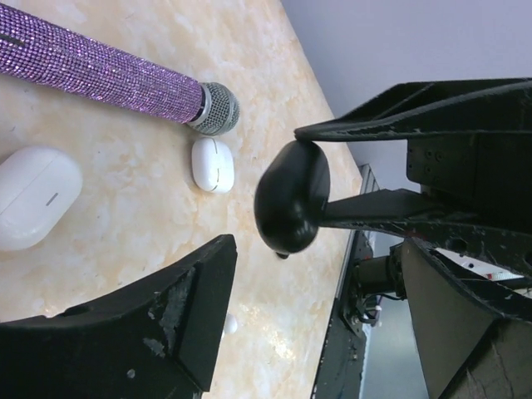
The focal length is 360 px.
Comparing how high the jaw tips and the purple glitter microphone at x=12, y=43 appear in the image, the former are lower.
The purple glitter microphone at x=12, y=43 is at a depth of 19.5 cm.
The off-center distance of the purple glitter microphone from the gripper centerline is 16.6 cm to the left.
